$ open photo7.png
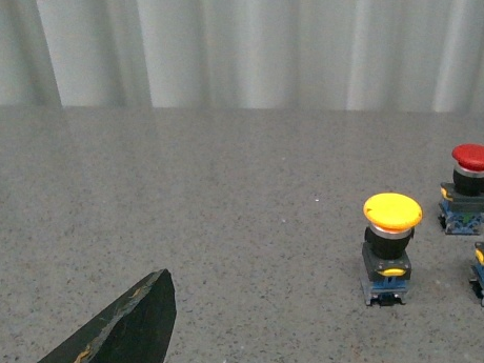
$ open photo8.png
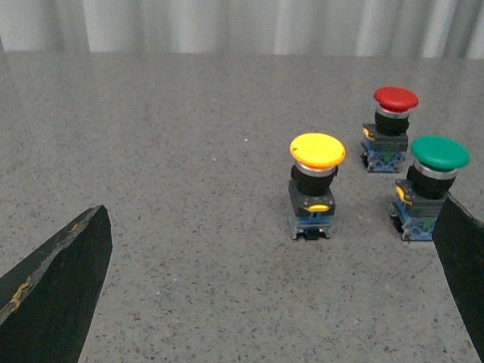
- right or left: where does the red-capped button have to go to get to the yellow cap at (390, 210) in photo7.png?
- Left.
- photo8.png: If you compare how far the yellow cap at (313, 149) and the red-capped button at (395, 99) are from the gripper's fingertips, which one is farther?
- The red-capped button.
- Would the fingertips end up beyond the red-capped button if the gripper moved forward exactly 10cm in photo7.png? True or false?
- False.
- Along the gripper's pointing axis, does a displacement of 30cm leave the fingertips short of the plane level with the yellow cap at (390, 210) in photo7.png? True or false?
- False.
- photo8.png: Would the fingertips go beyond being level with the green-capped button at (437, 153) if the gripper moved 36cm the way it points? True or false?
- True.
